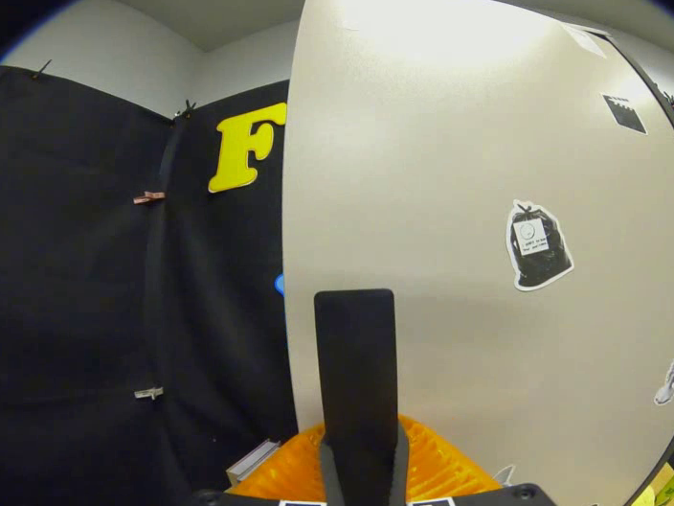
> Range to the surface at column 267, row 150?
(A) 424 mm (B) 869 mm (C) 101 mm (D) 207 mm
(B) 869 mm
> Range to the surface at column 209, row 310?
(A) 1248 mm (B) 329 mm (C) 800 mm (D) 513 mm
(C) 800 mm
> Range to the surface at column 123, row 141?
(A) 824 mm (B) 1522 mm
(A) 824 mm
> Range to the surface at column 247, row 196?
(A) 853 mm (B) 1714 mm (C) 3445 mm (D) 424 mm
(A) 853 mm
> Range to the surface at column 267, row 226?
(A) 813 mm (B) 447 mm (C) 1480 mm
(A) 813 mm
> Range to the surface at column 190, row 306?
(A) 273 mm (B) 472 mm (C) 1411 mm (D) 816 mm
(D) 816 mm
